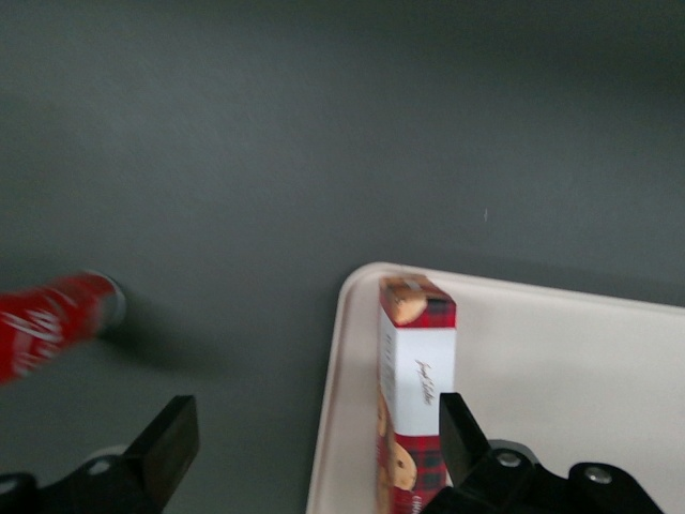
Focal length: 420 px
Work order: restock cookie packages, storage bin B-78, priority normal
- is the gripper right of the box @ column 417, row 363
- nope
- What is the full left/right, up/down, forward/back move of the jaws toward the red bottle @ column 48, row 321? Tell me briefly.
- 17.2 centimetres left, 0.0 centimetres up and 9.5 centimetres forward, gripper frame.
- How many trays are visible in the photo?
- There is one tray visible.
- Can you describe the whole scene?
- A pale tray on a dark grey surface holds a narrow red and white package with cookies pictured on it. A red cylindrical item with white lettering lies outside the tray at the left. Two black gripper fingers reach in from the bottom of the view.
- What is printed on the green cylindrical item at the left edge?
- The cylindrical item is red, not green, and it has white script lettering on it.
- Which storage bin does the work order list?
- Bin B-78
